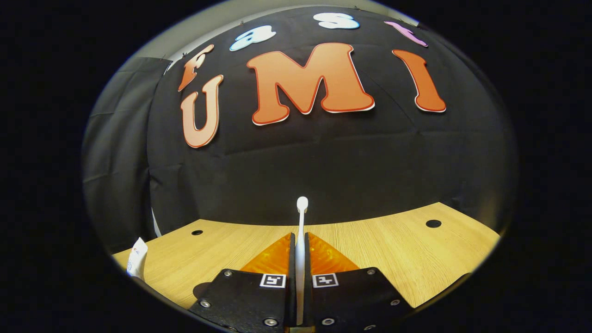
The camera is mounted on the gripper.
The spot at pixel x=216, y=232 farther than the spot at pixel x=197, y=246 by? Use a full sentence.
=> The front-to-back separation from the spot at pixel x=197, y=246 back to the spot at pixel x=216, y=232 is 119mm.
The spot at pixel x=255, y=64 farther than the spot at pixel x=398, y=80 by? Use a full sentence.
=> The front-to-back separation from the spot at pixel x=398, y=80 back to the spot at pixel x=255, y=64 is 75mm.
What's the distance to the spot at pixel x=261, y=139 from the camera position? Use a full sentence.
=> The distance between the lens and the spot at pixel x=261, y=139 is 429mm.
